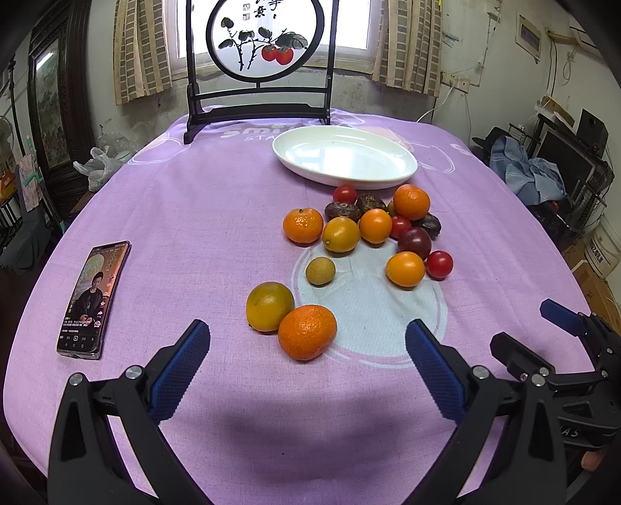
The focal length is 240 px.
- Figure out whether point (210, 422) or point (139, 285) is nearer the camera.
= point (210, 422)
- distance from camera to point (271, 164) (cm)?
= 38.5
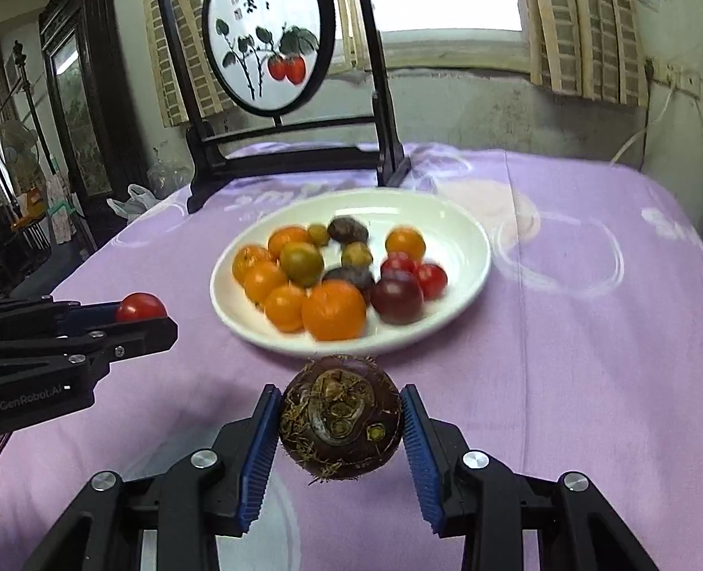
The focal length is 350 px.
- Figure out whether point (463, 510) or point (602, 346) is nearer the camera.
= point (463, 510)
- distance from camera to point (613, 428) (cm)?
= 15.9
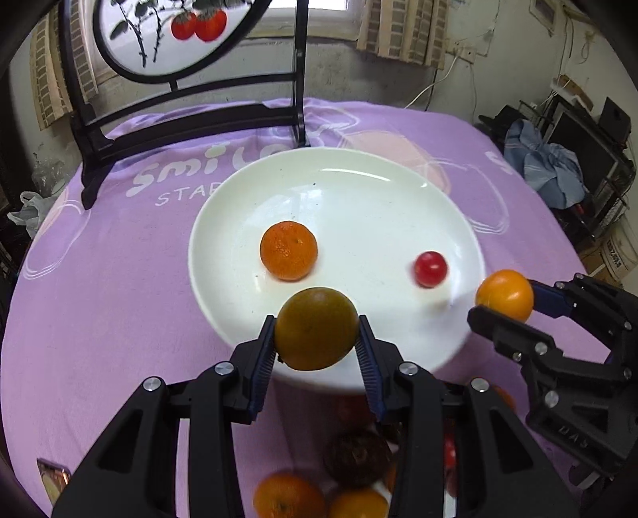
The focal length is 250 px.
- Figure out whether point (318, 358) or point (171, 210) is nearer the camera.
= point (318, 358)
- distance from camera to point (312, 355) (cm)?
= 9.8
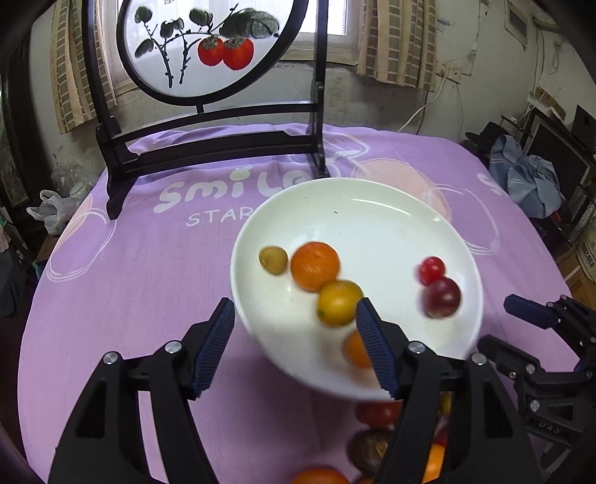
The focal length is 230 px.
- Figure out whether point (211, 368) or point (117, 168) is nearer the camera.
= point (211, 368)
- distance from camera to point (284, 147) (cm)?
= 32.8
